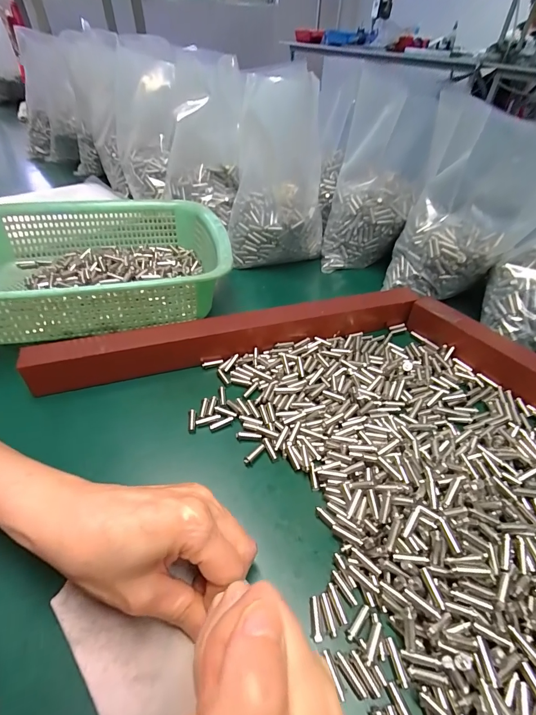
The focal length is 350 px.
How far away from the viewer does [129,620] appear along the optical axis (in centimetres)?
20.0

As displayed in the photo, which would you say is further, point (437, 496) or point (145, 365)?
point (145, 365)

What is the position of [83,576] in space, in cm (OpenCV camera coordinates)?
(-9.0, 10.6, 17.0)

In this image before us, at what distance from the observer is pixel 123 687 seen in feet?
0.59

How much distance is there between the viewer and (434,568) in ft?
0.71

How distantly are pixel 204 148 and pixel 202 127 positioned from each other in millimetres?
38

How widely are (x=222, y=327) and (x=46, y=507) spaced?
202mm

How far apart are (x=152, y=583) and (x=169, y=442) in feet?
0.41

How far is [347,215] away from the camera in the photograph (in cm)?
46.8

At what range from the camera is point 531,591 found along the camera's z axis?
0.21 metres

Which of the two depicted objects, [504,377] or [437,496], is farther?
[504,377]

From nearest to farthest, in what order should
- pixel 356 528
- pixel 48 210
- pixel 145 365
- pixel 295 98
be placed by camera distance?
pixel 356 528
pixel 145 365
pixel 295 98
pixel 48 210

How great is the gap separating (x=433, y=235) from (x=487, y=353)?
0.15m

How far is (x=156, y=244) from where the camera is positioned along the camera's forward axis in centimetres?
50.5

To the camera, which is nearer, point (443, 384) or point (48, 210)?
point (443, 384)

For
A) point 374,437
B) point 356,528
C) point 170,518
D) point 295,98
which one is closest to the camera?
point 170,518

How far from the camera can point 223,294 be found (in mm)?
522

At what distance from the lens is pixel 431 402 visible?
0.32 meters

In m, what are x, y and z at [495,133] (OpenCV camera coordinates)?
(0.225, -0.222, 0.347)

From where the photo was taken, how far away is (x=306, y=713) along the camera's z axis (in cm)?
10.6

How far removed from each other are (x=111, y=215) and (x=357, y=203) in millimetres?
325

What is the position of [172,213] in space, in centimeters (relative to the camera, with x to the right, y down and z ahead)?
(-13.0, -19.6, 47.5)
